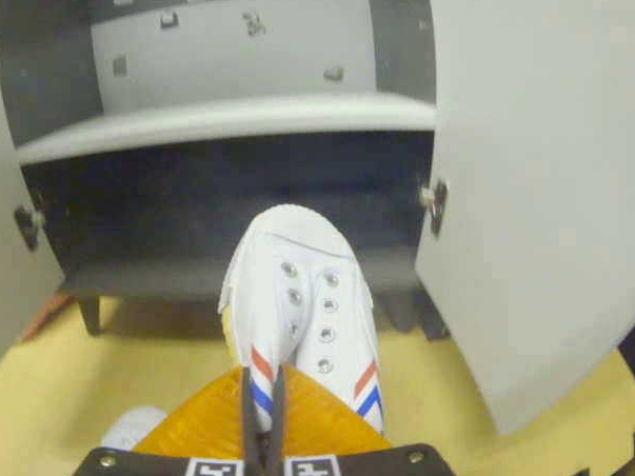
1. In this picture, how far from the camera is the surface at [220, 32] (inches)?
17.2 inches
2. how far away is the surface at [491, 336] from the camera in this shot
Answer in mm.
237 millimetres
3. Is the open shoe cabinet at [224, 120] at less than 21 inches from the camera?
Yes
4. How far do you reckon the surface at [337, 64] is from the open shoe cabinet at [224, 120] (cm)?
32.3 centimetres
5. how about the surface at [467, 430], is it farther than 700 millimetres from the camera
No
